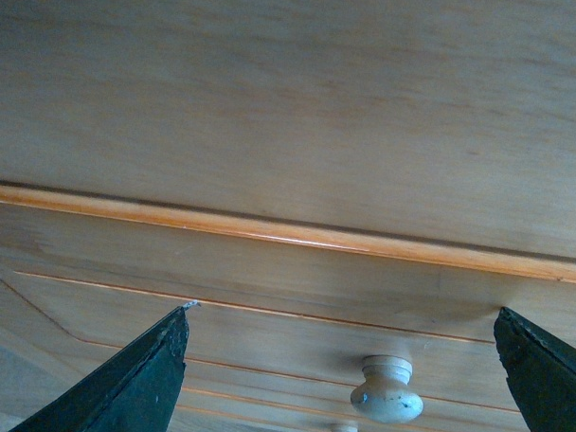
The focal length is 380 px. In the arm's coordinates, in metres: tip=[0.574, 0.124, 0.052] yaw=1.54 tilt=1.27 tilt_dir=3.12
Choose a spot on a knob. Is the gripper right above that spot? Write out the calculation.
Knob: at (386, 391)
Spot straight below the gripper: (333, 315)
Error right in the picture ≈ 0.020 m
Error up in the picture ≈ -0.006 m
Picture right, in the arm's axes = (cos(yaw), sin(yaw)) = (cos(1.54), sin(1.54)) = (0.031, 1.000)
Picture up, in the arm's axes = (-sin(yaw), cos(yaw)) = (-1.000, 0.031)
Move = error right × picture right + error up × picture up = 0.020 × (0.031, 1.000) + (-0.006) × (-1.000, 0.031) = (0.007, 0.020) m
Target = tip + move = (0.574, 0.124) + (0.007, 0.020) = (0.581, 0.144) m
Length of the move = √(0.007² + 0.020²) = 0.021 m
Lined up (within 0.02 m)? 0.021 ≥ 0.02, so no
